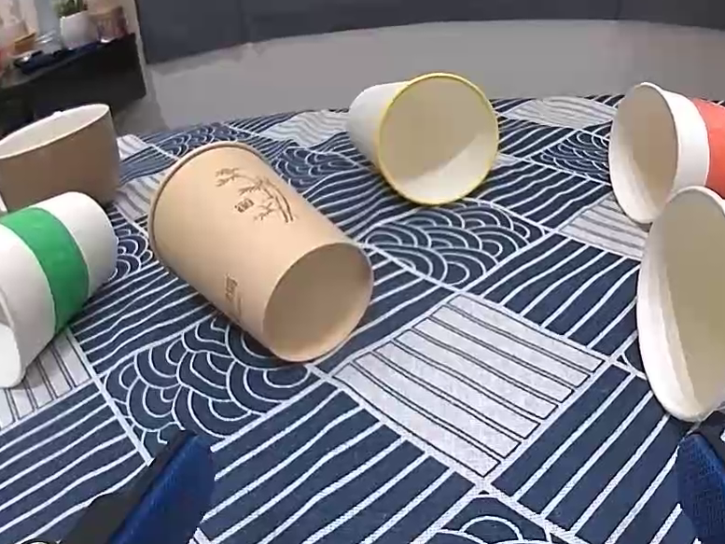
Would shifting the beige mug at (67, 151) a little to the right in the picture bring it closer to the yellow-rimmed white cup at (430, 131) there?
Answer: yes
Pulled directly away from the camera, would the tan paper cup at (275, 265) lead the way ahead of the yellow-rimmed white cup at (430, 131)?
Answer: no
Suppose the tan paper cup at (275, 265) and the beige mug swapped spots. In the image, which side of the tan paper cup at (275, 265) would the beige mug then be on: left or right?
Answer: right
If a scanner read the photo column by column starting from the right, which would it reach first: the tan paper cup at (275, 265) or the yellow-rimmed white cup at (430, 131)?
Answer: the yellow-rimmed white cup
